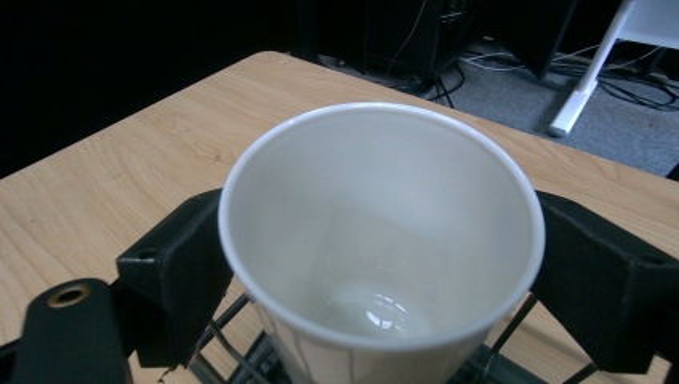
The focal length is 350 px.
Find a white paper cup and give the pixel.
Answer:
(375, 240)

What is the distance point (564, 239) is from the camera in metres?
0.075

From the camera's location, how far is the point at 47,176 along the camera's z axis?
0.315m

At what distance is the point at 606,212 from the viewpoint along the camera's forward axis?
26.7 cm

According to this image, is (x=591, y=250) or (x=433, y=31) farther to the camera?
(x=433, y=31)

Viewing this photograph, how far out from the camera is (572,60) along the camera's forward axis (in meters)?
1.606

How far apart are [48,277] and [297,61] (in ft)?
1.154

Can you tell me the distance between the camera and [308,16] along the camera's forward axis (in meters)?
1.230

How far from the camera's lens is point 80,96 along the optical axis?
0.792m

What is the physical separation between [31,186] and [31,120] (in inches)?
23.58

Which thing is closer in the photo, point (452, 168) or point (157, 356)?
point (157, 356)

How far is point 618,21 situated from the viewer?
48.46 inches

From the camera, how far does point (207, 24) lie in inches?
38.80

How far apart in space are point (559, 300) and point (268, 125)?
0.323 m

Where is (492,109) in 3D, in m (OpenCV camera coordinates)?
(0.626, -0.335, 1.415)

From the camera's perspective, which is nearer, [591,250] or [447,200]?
[591,250]

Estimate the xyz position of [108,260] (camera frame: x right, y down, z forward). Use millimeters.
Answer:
(-166, 49, 249)

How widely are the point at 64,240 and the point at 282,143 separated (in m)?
0.266
